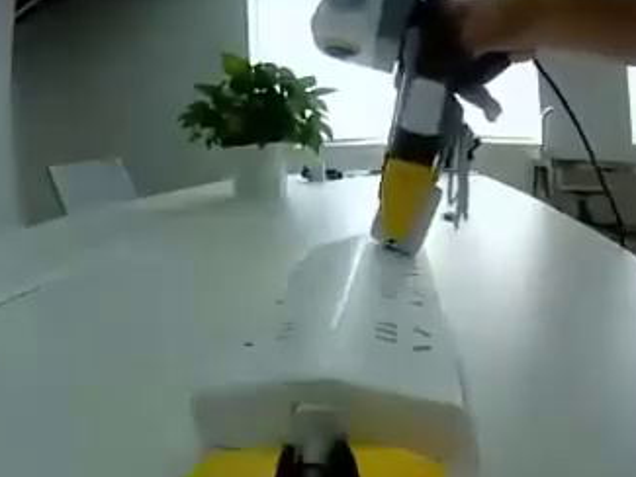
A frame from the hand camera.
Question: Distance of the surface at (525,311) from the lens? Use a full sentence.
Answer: The distance from the camera to the surface at (525,311) is 22.2 cm.

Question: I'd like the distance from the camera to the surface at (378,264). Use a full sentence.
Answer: The surface at (378,264) is at a depth of 21.1 cm.

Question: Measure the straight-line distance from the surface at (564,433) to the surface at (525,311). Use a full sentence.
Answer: The 3D distance between the surface at (564,433) and the surface at (525,311) comes to 11.6 cm.

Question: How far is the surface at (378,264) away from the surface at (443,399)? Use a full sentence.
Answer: The surface at (443,399) lies at a distance from the surface at (378,264) of about 11.3 cm.

